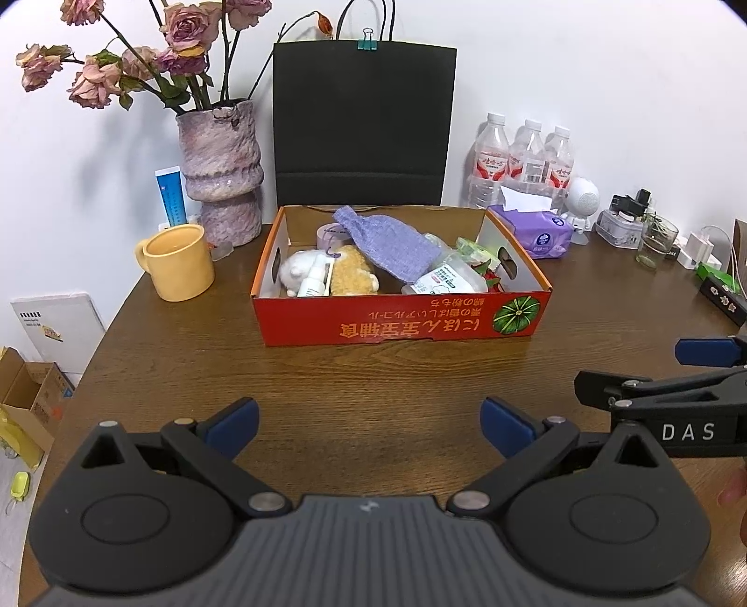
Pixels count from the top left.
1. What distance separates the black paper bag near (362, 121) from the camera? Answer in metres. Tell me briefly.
The black paper bag near (362, 121) has a depth from the camera of 0.428 metres.
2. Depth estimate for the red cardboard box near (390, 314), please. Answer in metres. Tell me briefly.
The red cardboard box near (390, 314) has a depth from the camera of 0.354 metres.
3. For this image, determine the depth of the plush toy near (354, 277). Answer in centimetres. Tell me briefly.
Seen from the camera, the plush toy near (354, 277) lies at a depth of 38.9 centimetres.
